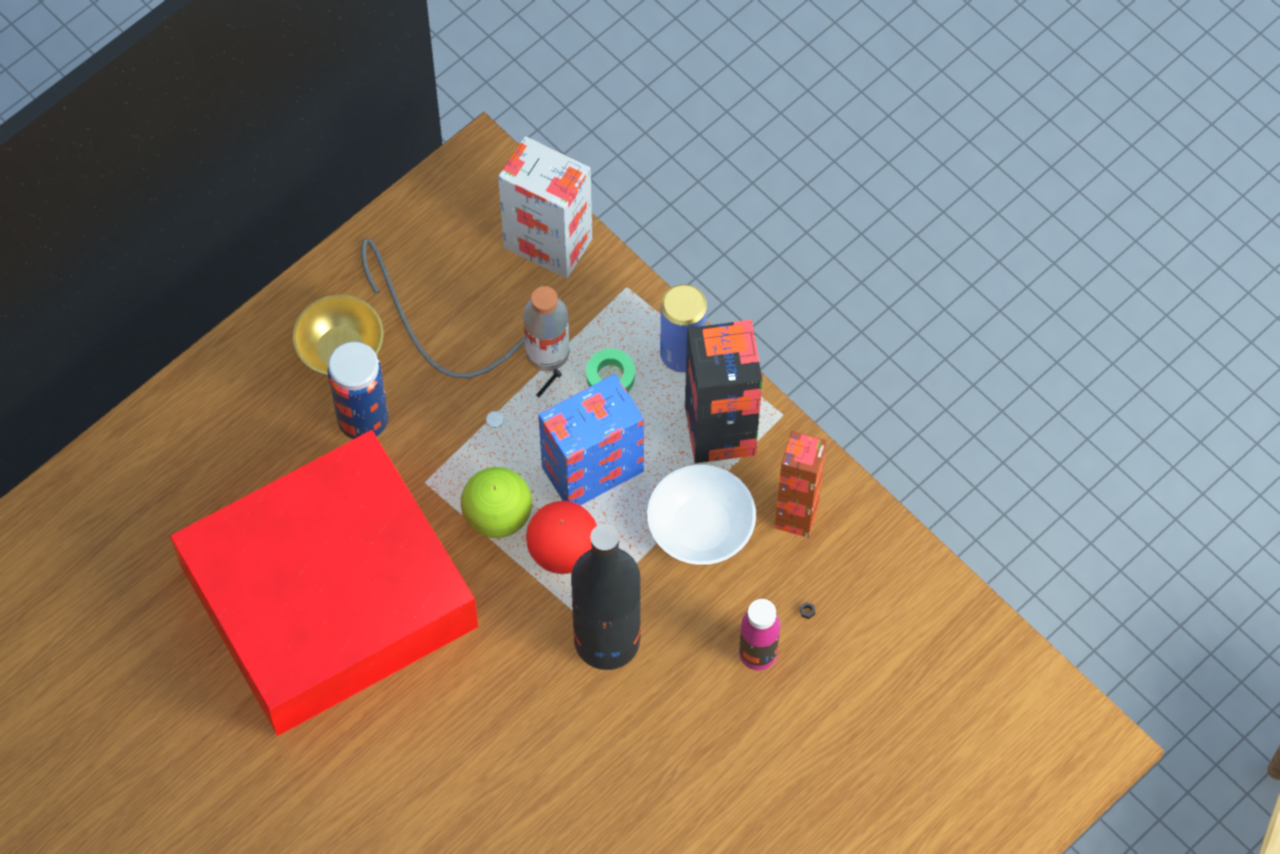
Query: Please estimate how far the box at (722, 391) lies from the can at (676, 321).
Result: 0.14 metres
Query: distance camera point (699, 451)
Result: 3.70 metres
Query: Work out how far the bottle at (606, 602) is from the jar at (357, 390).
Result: 0.41 metres
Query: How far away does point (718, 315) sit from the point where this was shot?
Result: 4.62 metres
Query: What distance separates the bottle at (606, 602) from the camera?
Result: 3.45 metres
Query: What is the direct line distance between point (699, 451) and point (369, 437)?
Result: 0.38 metres
